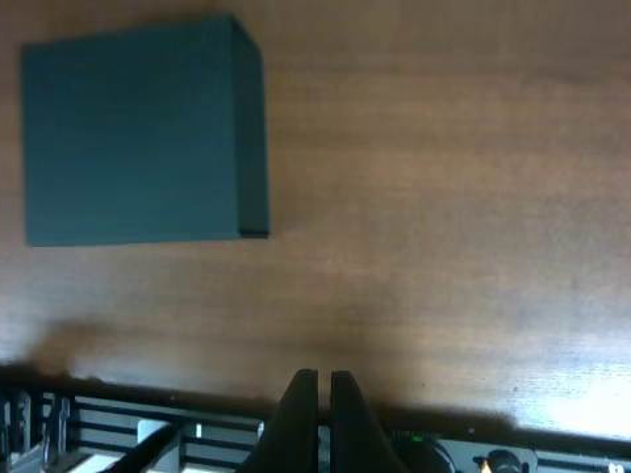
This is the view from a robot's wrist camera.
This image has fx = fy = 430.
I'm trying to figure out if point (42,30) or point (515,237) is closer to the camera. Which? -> Looking at point (42,30) and point (515,237), what sits nearer the lens is point (515,237).
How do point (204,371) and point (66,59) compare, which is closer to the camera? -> Between point (204,371) and point (66,59), the one closer to the camera is point (66,59).
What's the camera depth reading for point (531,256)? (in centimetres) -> Point (531,256) lies at roughly 37.9 cm from the camera.
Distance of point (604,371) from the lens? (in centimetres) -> The distance from the camera to point (604,371) is 36.8 cm.
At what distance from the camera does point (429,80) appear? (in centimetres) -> The distance between the lens and point (429,80) is 39.5 cm.
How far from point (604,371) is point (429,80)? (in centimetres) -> Straight-line distance, point (429,80) to point (604,371): 30.4 cm.
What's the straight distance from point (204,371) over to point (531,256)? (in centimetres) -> Between point (204,371) and point (531,256), the distance is 33.8 cm.
